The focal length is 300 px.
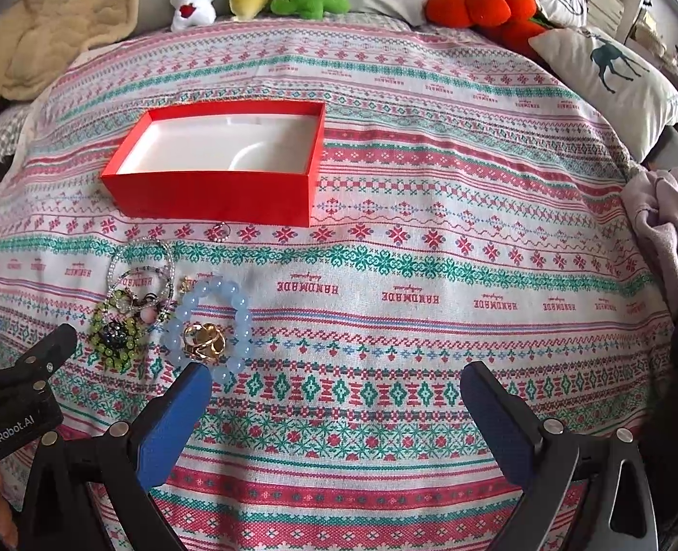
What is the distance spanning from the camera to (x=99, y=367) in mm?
158

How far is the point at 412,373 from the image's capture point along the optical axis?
0.592ft

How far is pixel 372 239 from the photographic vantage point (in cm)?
21.5

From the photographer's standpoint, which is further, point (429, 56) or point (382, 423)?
point (429, 56)

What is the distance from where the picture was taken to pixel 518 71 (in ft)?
1.034

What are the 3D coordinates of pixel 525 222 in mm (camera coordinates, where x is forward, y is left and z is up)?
(247, -184, 53)

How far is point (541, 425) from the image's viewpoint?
0.059 meters

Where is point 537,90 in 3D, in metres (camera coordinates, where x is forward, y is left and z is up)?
(0.306, -0.301, 0.283)

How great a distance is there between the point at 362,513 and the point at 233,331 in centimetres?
14.2

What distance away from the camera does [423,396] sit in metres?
0.168

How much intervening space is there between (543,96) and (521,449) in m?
0.477

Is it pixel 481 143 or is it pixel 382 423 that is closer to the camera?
pixel 382 423

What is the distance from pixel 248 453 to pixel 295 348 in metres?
0.073

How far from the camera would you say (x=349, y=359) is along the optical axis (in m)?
0.182

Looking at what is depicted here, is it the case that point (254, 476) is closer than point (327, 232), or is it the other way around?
point (254, 476)

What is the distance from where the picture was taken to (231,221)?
227 millimetres

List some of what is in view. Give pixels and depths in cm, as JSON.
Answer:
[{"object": "open red box", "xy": [213, 190], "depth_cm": 19.3}]

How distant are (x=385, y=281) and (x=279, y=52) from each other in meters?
0.367
